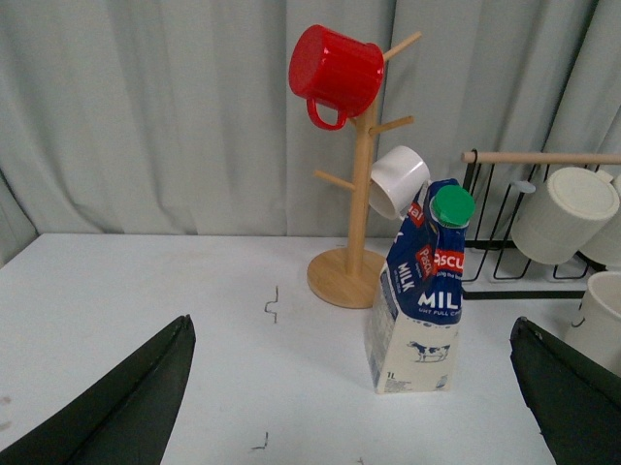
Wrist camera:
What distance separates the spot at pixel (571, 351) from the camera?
It's roughly 8.5 cm from the lens.
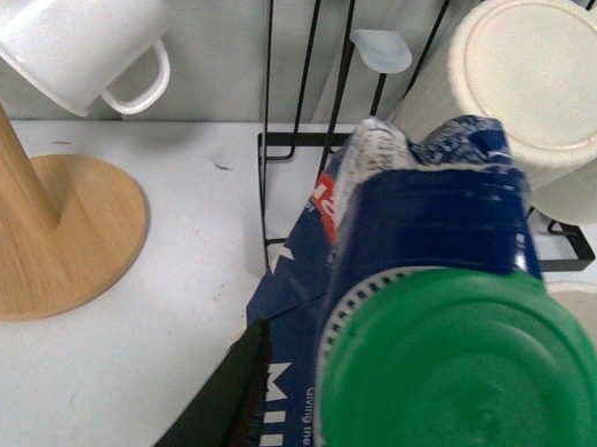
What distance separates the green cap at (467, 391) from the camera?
It's roughly 5.4 cm from the lens.
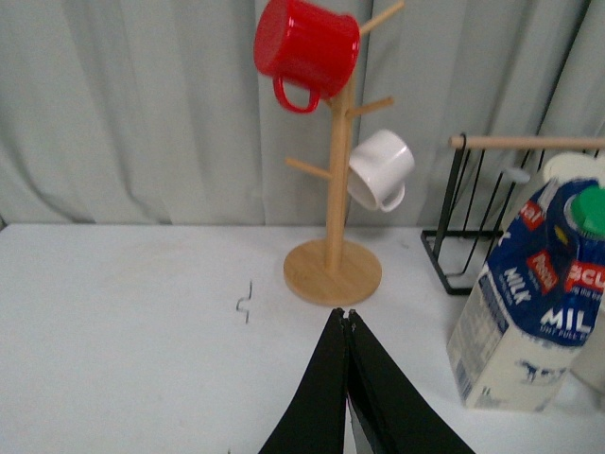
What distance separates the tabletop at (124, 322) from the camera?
It's roughly 41.9 cm from the lens.
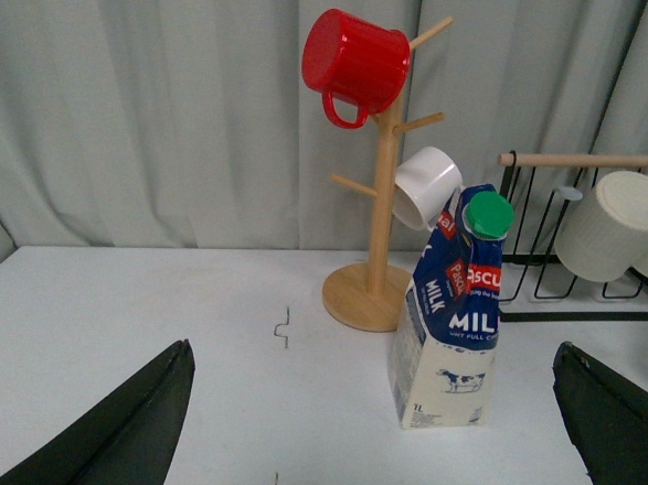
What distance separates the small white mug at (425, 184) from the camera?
It's roughly 45.0 cm from the lens.
